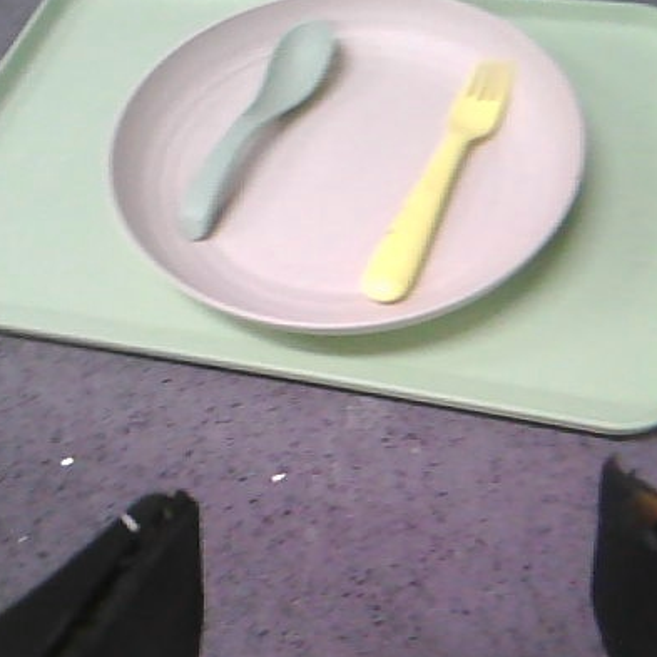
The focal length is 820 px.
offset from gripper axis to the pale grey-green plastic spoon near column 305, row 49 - Left 1.7 in; up 2.0 in.
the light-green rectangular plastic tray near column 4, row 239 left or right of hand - Left.
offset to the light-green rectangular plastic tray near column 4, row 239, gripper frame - Left 7.4 in; down 1.4 in; forward 11.6 in.
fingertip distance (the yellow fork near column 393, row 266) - 10.1 in.
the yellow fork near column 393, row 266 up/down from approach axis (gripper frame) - Down 1.4 in.
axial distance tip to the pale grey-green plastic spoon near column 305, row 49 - 14.7 in.
